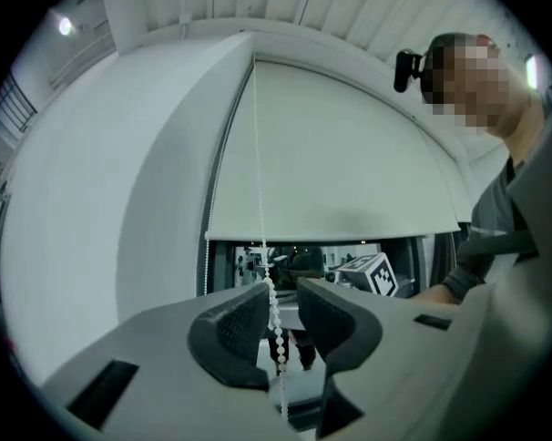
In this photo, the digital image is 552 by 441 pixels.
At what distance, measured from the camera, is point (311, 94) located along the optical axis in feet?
1.83

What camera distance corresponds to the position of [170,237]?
0.20 m

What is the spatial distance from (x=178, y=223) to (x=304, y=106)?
68.0 cm

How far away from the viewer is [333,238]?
36.3 centimetres

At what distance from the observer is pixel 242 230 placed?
1.080 ft

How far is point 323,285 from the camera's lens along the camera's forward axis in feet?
0.29

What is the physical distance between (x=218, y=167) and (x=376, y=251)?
1.904 feet

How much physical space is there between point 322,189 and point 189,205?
360 mm

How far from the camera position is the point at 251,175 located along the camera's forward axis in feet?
1.21

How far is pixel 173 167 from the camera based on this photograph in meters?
0.19

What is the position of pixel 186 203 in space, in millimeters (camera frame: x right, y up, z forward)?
(-185, 33, 254)

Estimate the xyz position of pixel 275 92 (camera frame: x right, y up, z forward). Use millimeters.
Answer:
(-6, 613, 507)

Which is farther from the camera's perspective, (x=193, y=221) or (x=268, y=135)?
(x=268, y=135)

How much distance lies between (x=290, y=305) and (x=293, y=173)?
347mm

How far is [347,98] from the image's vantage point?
2.071 ft

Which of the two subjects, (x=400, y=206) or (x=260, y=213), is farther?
(x=400, y=206)
